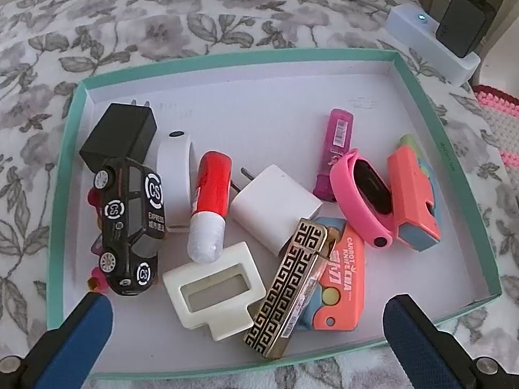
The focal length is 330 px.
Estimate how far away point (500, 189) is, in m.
0.232
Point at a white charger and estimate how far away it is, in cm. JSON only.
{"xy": [273, 202], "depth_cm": 19.5}
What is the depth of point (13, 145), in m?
0.255
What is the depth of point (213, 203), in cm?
18.0
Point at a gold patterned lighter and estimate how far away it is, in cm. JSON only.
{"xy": [302, 265], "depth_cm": 17.1}
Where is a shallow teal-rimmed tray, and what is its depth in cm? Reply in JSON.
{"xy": [258, 106], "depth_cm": 26.2}
